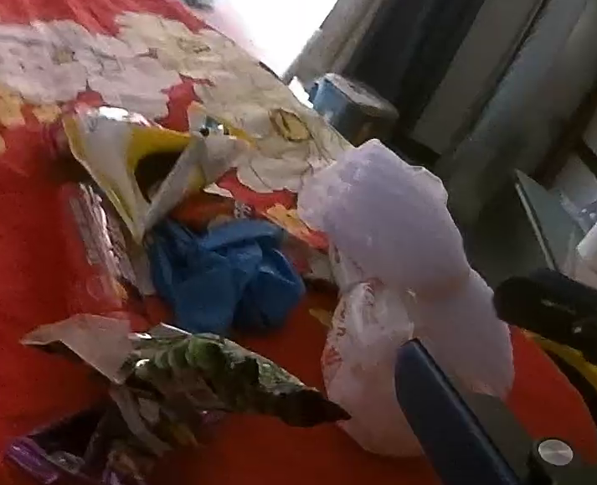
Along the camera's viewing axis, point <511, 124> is 181.5 cm out.
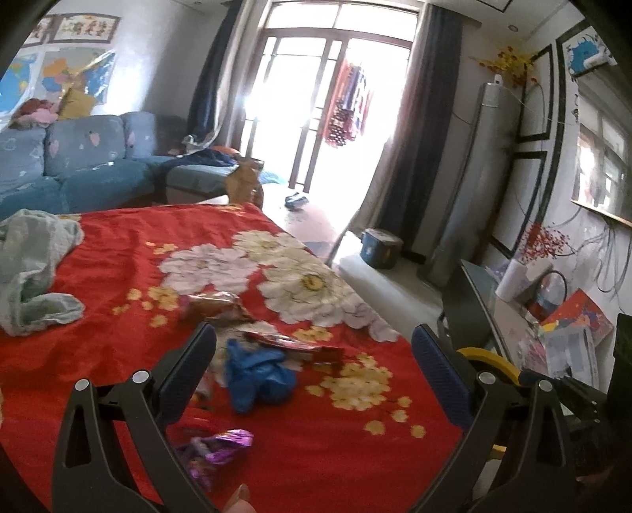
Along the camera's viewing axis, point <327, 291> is 38.0 cm out.
